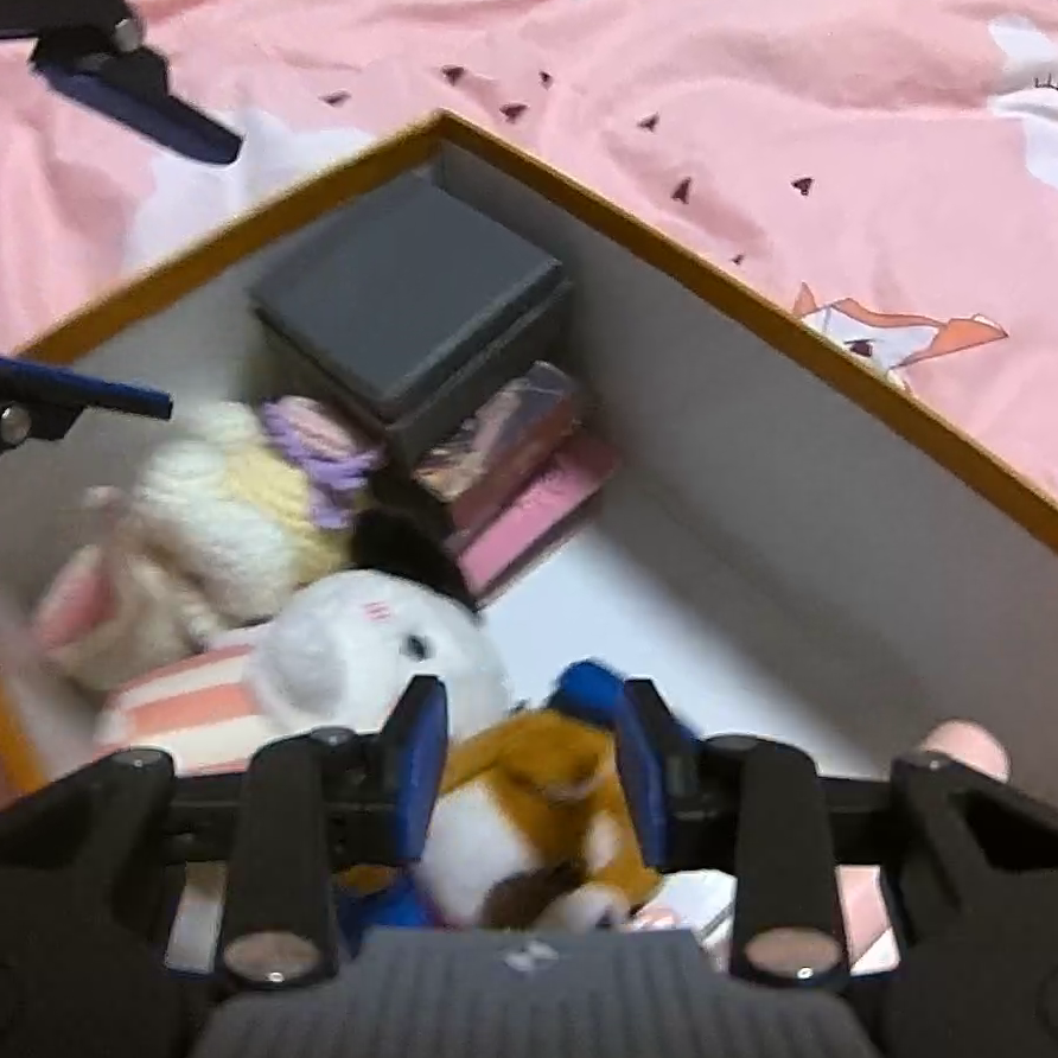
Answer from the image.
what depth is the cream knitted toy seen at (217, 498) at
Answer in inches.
9.2 inches, roughly.

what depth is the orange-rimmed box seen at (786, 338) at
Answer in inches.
8.8 inches, roughly.

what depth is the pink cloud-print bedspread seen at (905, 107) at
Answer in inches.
19.3 inches, roughly.

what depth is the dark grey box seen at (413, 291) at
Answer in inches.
10.1 inches, roughly.

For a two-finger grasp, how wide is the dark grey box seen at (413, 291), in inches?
3.0 inches wide.

